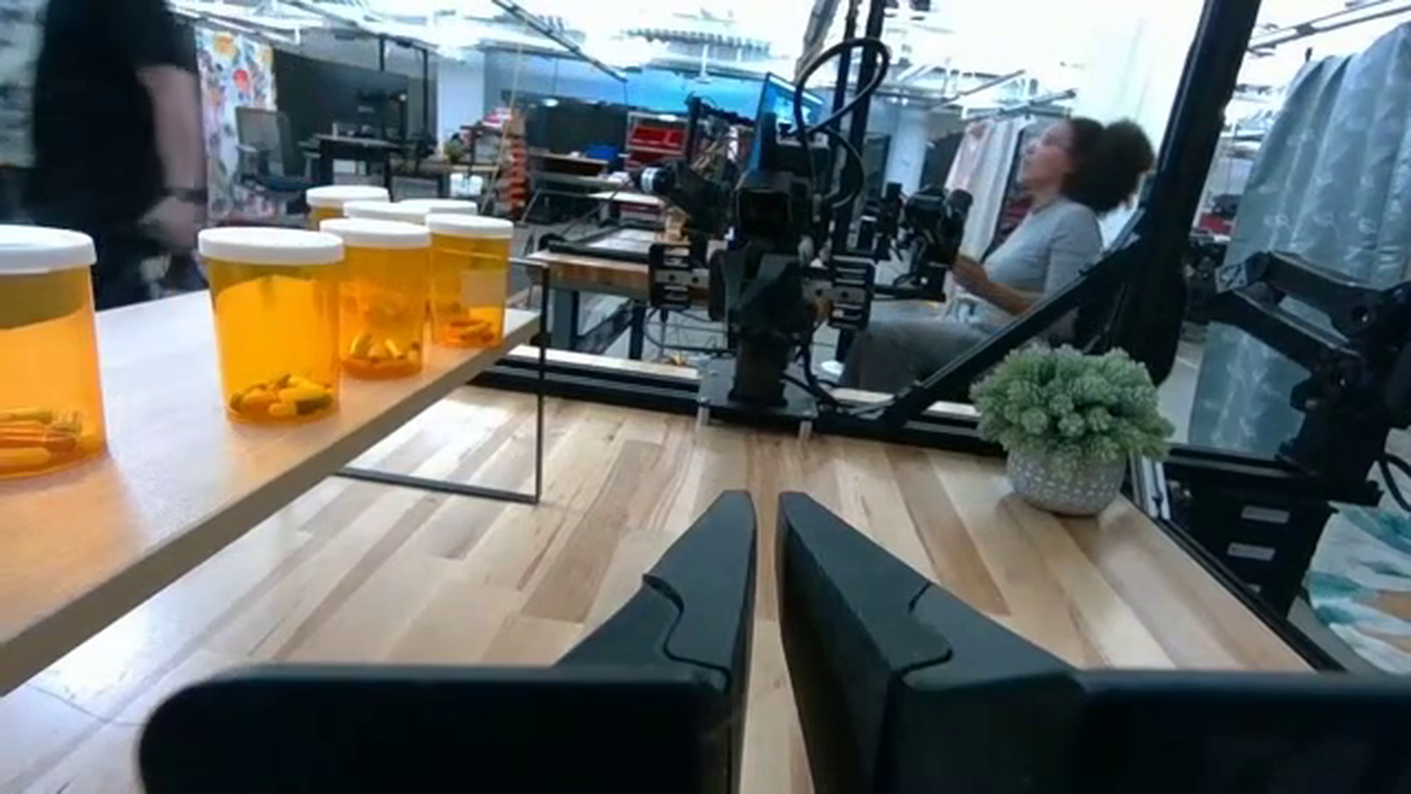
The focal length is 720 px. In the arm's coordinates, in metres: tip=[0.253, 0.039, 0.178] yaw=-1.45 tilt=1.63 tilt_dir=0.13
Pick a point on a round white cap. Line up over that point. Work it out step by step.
Round white cap: pixel (364, 232)
Going straight down, the gripper lands: below the image
Offset right in the image ≈ -0.159 m
Offset up in the image ≈ 0.203 m
Image right, in the arm's axes = (cos(yaw), sin(yaw)) = (cos(-1.45), sin(-1.45)) = (0.121, -0.993)
Image up, in the arm's axes = (-sin(yaw), cos(yaw)) = (0.993, 0.121)
Move = offset right × image right + offset up × image up = -0.159 × (0.121, -0.993) + 0.203 × (0.993, 0.121) = (0.182, 0.182) m
Goal = tip + move = (0.253, 0.039) + (0.182, 0.182) = (0.435, 0.221) m
Length of the move = √(0.182² + 0.182²) = 0.257 m
Lined up to begin with (within 0.02 m)? 0.257 ≥ 0.02, so no
